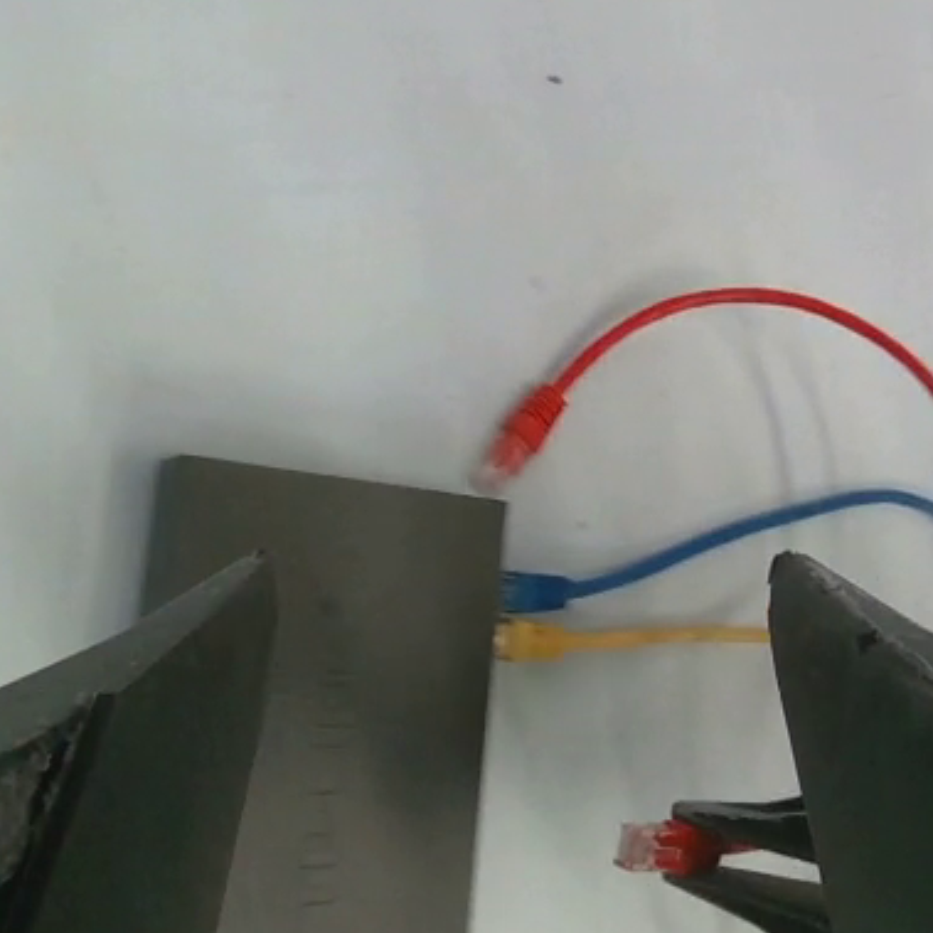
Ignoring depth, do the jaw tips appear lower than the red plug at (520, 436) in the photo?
Yes.
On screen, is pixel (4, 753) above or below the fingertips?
Below.
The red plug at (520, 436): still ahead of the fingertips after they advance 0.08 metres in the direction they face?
Yes.
